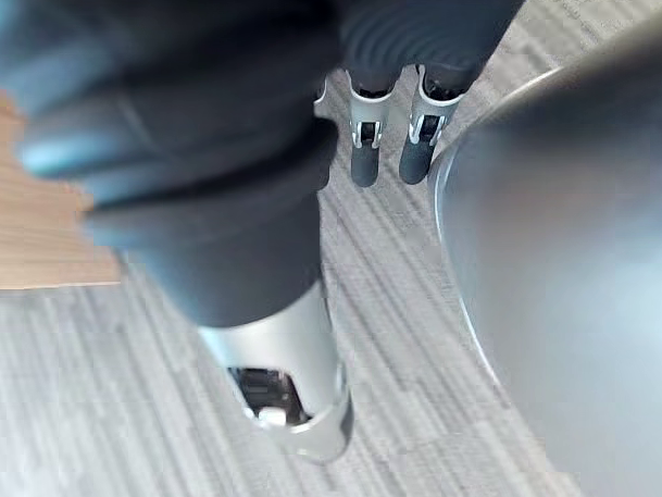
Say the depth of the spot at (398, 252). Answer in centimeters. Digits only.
59.6
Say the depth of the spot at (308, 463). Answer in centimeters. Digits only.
66.0
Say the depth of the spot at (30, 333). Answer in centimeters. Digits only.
112.4
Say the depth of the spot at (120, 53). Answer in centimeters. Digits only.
3.7
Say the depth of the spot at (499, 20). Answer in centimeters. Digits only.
6.9
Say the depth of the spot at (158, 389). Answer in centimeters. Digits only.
85.5
